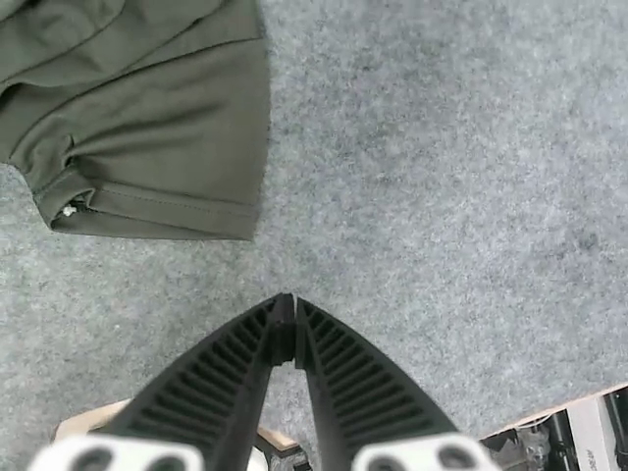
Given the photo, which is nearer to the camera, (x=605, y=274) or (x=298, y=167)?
(x=298, y=167)

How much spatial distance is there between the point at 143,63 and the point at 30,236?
106 mm

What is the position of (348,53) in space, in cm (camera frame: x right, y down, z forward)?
(1.3, -9.8, 23.8)

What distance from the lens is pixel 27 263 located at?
9.03 inches

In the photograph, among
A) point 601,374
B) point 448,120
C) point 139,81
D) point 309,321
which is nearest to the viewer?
point 309,321

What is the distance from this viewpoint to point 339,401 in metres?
0.092

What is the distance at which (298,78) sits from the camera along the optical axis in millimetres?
236

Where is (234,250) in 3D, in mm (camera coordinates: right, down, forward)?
(-49, 8, 243)

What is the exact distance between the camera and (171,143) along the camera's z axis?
0.230m

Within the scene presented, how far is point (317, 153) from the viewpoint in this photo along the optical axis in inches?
9.54

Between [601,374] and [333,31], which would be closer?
[333,31]

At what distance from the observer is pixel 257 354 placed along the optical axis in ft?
0.352

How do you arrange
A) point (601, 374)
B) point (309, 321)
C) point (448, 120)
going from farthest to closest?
point (601, 374), point (448, 120), point (309, 321)

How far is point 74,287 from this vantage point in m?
0.234

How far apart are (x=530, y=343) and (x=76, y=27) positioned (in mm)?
309

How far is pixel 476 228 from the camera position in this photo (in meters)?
0.262

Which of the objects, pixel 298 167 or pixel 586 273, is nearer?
pixel 298 167

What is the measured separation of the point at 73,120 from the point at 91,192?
0.125 ft

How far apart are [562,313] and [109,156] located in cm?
27.8

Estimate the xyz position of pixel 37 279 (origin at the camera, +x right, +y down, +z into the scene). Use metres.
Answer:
(-0.149, 0.023, 0.231)

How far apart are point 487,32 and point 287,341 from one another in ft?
0.702

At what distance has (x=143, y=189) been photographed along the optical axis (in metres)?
0.231

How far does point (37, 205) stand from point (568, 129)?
0.293m
